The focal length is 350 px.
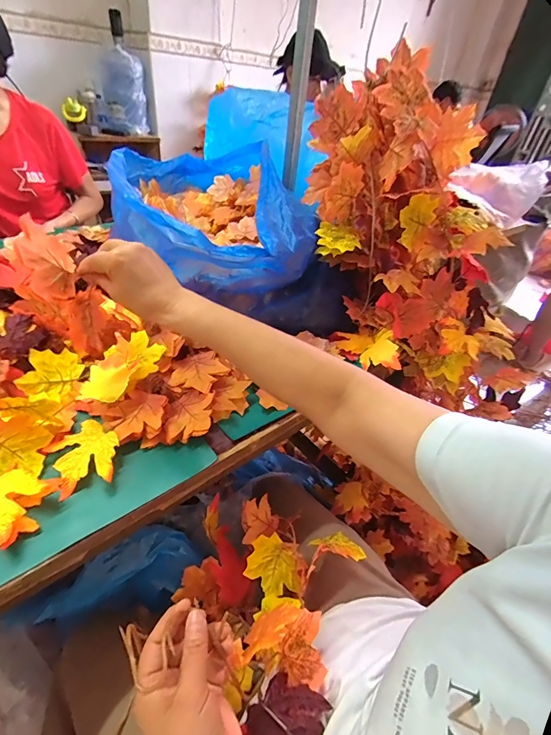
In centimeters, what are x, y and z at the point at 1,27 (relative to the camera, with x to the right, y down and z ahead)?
(-72.3, -89.8, 92.7)

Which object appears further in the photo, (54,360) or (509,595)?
(54,360)

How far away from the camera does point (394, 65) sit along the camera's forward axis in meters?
0.616

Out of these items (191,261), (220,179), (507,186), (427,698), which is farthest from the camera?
(507,186)

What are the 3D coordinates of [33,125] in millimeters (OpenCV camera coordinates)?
(-729, -730, 1059)

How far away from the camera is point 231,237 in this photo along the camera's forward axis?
26.46 inches

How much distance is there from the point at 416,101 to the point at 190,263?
0.459 m

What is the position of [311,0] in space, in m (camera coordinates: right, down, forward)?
(0.069, -0.706, 0.675)

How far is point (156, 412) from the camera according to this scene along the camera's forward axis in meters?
0.478

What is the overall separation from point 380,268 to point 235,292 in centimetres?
26.0

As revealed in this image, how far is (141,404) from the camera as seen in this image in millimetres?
493

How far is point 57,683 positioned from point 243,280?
0.653 m

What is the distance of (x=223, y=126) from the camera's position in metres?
1.002

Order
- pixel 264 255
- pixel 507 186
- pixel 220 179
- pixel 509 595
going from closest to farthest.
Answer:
pixel 509 595, pixel 264 255, pixel 220 179, pixel 507 186

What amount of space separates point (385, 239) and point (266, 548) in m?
0.576

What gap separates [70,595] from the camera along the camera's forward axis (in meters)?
0.463

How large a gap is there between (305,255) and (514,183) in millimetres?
1257

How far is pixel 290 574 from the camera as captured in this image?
522 millimetres

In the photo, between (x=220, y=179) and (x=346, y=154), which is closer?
(x=346, y=154)

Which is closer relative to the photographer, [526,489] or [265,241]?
[526,489]

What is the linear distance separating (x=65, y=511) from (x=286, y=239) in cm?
47.7

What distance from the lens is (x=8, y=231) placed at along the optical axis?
1154mm

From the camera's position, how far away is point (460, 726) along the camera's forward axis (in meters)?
0.212
